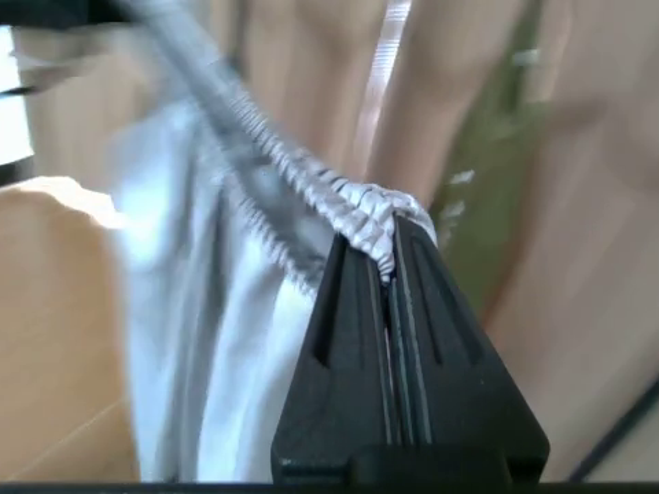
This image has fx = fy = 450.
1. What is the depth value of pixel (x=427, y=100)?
Around 75.8 cm.
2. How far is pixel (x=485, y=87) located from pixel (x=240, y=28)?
Around 48.2 cm.
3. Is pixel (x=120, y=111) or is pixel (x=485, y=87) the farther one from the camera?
Pixel (x=120, y=111).
